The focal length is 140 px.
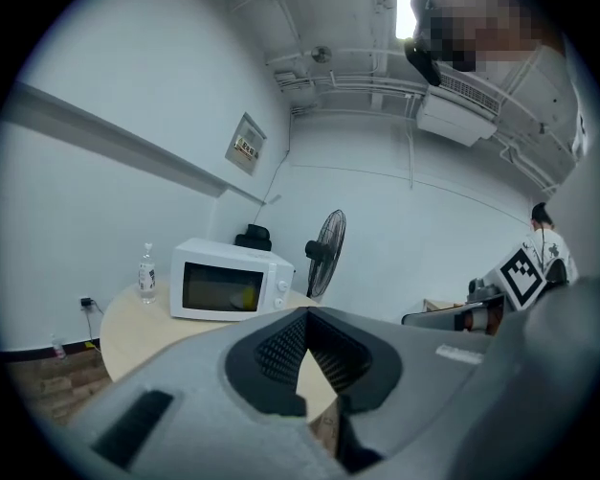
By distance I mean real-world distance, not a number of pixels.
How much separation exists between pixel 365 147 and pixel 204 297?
2212mm

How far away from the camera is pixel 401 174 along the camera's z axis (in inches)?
58.18

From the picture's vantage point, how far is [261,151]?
5.184ft

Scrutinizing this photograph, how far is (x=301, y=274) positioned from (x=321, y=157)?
5.185 ft

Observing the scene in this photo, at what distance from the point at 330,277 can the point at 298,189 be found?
3.995 ft

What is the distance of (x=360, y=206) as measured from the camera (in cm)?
161.9

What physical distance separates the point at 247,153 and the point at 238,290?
1.493 meters

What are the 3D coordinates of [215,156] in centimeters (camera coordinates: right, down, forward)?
(-72.8, -71.5, 104.5)

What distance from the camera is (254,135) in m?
1.392

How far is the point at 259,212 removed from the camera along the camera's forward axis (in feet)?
6.294

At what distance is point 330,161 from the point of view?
5.764 ft

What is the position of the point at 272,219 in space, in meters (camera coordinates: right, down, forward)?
(-0.380, -0.276, 1.950)

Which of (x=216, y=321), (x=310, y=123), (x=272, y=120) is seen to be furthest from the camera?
(x=310, y=123)

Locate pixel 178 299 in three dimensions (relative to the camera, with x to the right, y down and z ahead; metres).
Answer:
(-0.401, 0.196, 0.379)

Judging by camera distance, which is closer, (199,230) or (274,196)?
(199,230)

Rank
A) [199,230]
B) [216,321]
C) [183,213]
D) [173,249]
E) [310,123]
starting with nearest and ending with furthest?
[173,249]
[216,321]
[183,213]
[199,230]
[310,123]

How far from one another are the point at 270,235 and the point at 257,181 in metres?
0.715

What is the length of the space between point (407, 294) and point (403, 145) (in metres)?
1.917

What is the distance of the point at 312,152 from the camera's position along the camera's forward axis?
1.843 meters

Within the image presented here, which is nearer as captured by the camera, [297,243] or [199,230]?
[199,230]

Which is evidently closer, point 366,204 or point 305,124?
point 366,204

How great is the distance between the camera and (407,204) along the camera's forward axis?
1.452 meters

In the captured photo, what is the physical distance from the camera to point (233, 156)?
1247 millimetres
